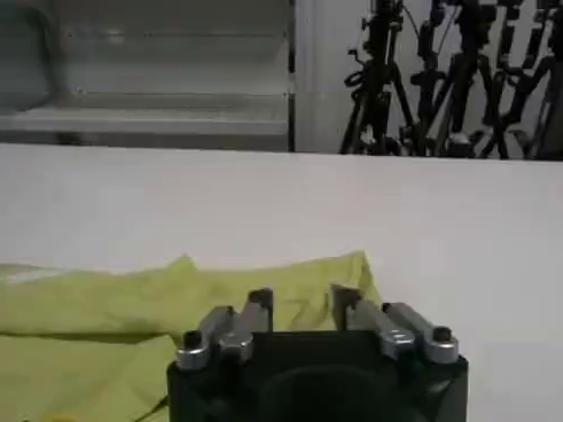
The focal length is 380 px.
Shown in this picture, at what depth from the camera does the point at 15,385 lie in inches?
9.14

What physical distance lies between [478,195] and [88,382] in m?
0.462

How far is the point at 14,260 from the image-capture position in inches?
14.19

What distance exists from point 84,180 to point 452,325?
50.3 cm

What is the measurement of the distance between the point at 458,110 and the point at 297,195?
912mm

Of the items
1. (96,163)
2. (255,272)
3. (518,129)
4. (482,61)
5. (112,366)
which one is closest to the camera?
(112,366)

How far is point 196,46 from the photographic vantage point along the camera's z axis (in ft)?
4.522

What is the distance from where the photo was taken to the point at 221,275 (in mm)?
333

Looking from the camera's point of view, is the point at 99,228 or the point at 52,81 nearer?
the point at 99,228

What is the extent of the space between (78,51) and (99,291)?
56.62 inches

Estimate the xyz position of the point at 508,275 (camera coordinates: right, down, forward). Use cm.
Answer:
(20.1, 5.7, 32.6)

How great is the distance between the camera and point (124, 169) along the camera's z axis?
58.1cm

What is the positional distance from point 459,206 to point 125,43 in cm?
137.3

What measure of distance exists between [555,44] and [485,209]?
980 millimetres

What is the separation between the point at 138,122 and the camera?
1.137m

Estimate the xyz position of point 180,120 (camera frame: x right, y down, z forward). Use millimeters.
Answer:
(-293, -261, 1119)

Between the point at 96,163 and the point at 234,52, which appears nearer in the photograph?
the point at 96,163

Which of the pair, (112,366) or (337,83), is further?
(337,83)

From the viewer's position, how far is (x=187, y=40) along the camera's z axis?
1.373 metres

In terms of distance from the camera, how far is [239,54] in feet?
4.498

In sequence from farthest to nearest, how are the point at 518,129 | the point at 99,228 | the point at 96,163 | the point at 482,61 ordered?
1. the point at 518,129
2. the point at 482,61
3. the point at 96,163
4. the point at 99,228

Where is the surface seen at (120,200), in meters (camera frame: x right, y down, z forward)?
(-0.200, -0.013, 0.481)

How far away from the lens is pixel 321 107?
60.12 inches
